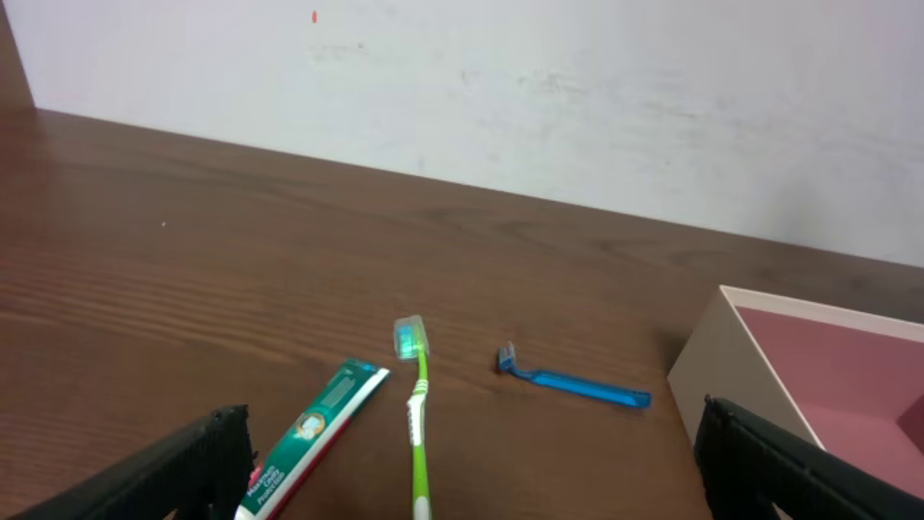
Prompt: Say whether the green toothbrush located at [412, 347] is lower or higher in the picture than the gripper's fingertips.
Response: Higher

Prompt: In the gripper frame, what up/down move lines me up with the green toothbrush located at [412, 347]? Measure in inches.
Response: Down 5.1 inches

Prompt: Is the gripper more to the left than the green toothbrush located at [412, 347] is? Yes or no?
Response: No

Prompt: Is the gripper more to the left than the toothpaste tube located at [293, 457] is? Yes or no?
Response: No

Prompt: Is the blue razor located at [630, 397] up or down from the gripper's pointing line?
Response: Down

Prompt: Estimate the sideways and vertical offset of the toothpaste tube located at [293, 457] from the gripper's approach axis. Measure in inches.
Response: Left 3.4 inches; down 4.8 inches

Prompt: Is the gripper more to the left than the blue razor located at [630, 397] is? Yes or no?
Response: Yes

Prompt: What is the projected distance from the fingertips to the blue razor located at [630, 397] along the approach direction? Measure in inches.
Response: 7.2 inches

